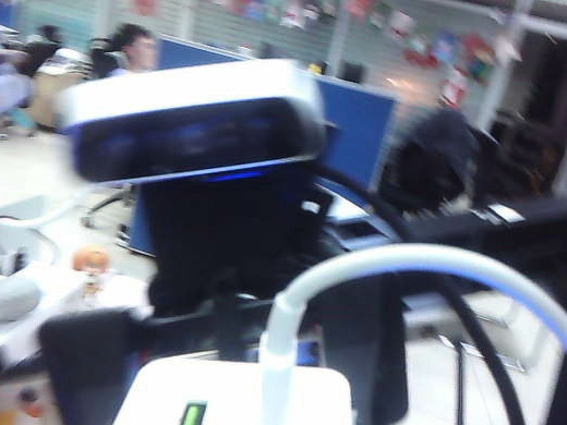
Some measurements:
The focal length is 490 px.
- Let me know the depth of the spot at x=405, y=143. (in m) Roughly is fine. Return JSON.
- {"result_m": 3.4}
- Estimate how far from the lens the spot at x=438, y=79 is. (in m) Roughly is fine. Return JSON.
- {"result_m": 4.5}
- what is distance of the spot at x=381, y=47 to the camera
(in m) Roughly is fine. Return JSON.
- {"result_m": 4.4}
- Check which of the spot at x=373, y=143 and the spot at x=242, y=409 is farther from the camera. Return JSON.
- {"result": "spot at x=373, y=143"}
